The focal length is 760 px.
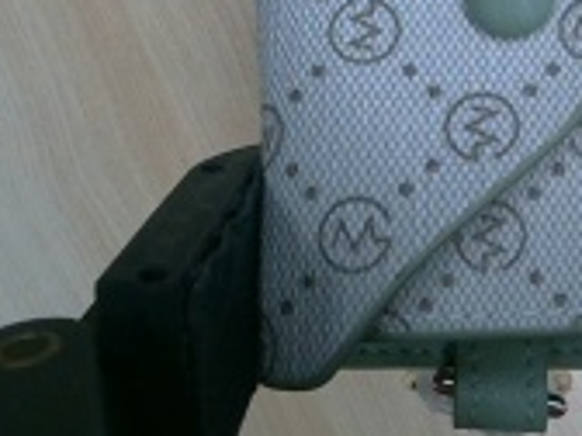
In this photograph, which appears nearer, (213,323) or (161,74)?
(213,323)

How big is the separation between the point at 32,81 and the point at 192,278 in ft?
0.616

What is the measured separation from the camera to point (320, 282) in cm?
8.3

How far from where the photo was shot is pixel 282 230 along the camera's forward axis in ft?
0.278

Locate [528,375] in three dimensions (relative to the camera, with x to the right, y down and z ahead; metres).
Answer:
(0.027, 0.018, 0.086)

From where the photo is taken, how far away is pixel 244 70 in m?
0.237

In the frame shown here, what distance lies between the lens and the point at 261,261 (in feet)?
0.283

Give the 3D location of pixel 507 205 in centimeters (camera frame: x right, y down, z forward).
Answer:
(2.3, -0.1, 7.9)

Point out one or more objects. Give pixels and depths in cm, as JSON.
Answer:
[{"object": "small grey patterned pouch", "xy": [486, 60], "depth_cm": 7.8}]

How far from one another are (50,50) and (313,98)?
17.7cm

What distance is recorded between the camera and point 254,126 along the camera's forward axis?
238 millimetres

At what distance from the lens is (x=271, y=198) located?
8.5cm

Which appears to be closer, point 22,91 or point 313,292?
point 313,292

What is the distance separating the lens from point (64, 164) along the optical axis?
0.241m

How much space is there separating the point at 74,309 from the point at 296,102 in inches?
6.96

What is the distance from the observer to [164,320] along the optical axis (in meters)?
0.069

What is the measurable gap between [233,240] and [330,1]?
0.028 m
